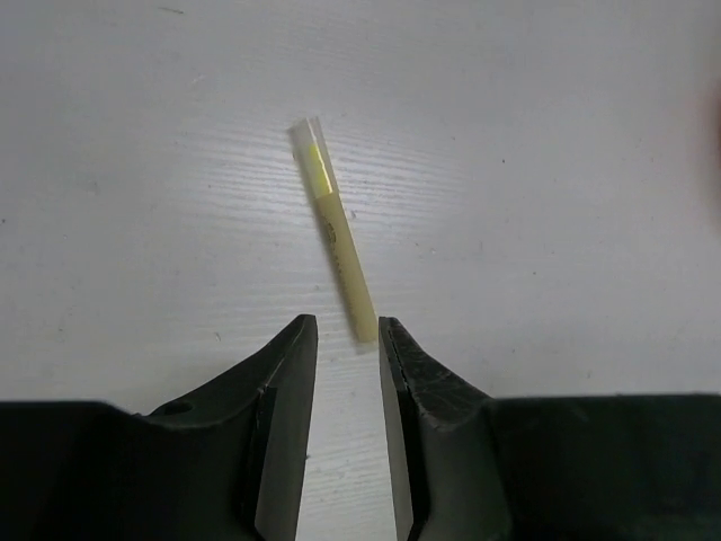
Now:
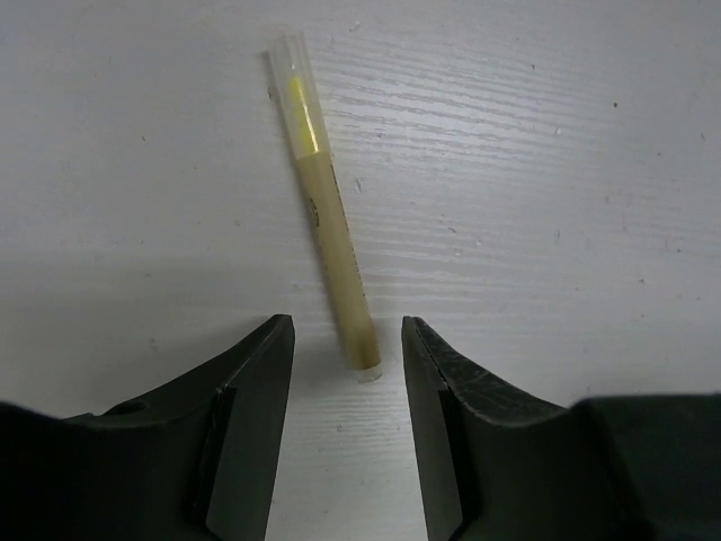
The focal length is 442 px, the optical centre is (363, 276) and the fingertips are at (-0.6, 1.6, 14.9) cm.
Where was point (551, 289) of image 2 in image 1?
[481, 281]
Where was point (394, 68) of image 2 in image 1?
[371, 139]
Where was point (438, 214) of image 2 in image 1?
[407, 234]
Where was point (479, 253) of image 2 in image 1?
[434, 259]
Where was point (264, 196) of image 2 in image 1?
[295, 224]
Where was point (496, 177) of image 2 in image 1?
[439, 208]
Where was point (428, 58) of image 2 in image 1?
[391, 132]
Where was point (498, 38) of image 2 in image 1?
[431, 121]
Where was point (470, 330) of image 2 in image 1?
[435, 313]
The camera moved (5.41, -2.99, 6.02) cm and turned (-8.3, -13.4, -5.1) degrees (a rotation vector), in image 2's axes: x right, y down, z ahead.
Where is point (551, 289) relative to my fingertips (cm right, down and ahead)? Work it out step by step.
Match in image 1: (481, 281)
Lens distortion: small
Without the rotation = (481, 281) rotated by (8.3, 13.4, 5.1) degrees = (605, 230)
Disparity in y = 230 - 289 = -59 px
Pixels from centre = 230 - 276 = -46 px
Depth = (focal length * move down - pixels from centre * move ahead) / disparity = (442 * (-2.99) - (-46) * 6.02) / (-59) = (-1321.58 - (-276.92)) / (-59) = -1044.66 / (-59) = 17.7 cm
Right of the camera = (x - centre x) * depth / focal length = (551 - 363) * 17.7 / 442 = 7.5 cm
Down from the camera = (y - centre y) * depth / focal length = (289 - 276) * 17.7 / 442 = 0.5 cm
Offset = (right, down, depth) - fingertips = (7.5, 0.5, 17.7) - (-0.6, 1.6, 14.9) = (8.1, -1.1, 2.8) cm
Would closing now pinch that exact spot? no
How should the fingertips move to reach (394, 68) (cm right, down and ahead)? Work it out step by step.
Match in image 1: (371, 139)
Lens distortion: small
Without the rotation = (371, 139) rotated by (8.3, 13.4, 5.1) degrees = (497, 64)
Disparity in x = 497 - 394 = 103 px
Pixels from centre = 497 - 363 = 134 px
Depth = (focal length * move right - pixels from centre * move ahead) / disparity = (442 * 5.41 - 134 * 6.02) / 103 = (2391.22 - 806.68) / 103 = 1584.54 / 103 = 15.4 cm
Right of the camera = (x - centre x) * depth / focal length = (394 - 363) * 15.4 / 442 = 1.1 cm
Down from the camera = (y - centre y) * depth / focal length = (68 - 276) * 15.4 / 442 = -7.2 cm
Offset = (right, down, depth) - fingertips = (1.1, -7.2, 15.4) - (-0.6, 1.6, 14.9) = (1.7, -8.8, 0.5) cm
Would closing now pinch that exact spot? no
